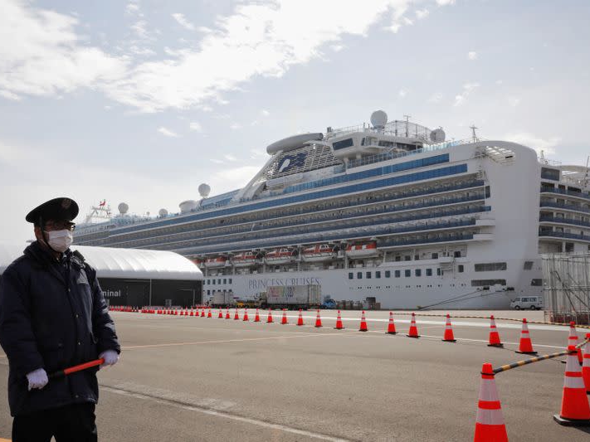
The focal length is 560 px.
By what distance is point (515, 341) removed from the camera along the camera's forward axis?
16.2 meters

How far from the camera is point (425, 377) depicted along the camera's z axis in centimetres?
935

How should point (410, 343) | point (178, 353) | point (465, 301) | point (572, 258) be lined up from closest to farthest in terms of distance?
point (178, 353) < point (410, 343) < point (572, 258) < point (465, 301)

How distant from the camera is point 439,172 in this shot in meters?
54.7

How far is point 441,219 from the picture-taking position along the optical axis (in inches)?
2168

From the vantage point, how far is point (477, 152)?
5168 centimetres

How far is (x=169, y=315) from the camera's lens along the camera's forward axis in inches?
1550

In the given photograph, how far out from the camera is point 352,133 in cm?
6617

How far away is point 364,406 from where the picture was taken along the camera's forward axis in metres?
7.04

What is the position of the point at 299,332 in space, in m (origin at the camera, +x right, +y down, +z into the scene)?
(0.15, 4.07, 20.44)

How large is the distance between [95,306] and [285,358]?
831 cm

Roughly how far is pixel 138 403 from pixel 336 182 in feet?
196

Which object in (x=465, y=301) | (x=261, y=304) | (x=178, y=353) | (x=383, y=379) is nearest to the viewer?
(x=383, y=379)

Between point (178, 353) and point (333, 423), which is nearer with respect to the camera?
point (333, 423)

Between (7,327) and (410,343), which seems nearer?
(7,327)

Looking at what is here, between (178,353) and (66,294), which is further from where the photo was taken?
(178,353)

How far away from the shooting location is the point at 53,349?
11.9 feet

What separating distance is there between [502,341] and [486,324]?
8.78 meters

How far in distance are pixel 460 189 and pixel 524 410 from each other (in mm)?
48423

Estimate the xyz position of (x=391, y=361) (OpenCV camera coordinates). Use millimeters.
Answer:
(1994, 2904, 11550)

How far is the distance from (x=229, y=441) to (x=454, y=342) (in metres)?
11.5

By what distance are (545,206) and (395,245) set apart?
48.9 feet

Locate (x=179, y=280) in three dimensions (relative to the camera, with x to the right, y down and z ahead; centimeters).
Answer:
(-1264, 655, 6119)
